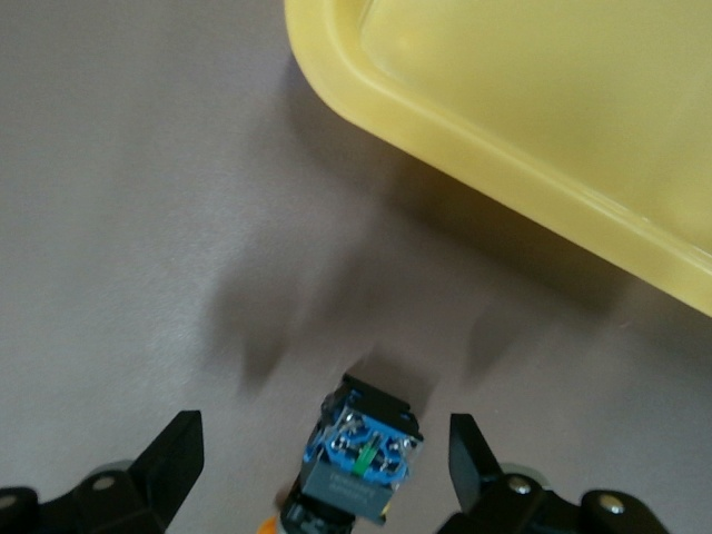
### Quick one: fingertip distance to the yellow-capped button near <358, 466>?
0.7 inches.

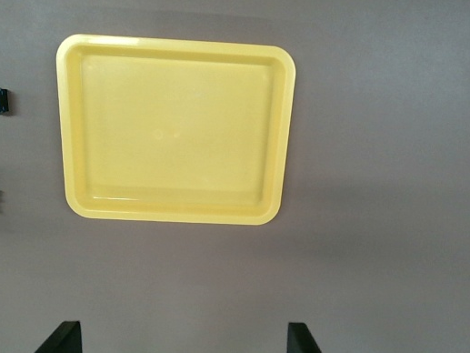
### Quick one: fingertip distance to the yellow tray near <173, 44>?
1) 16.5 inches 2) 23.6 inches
1) 16.5 inches

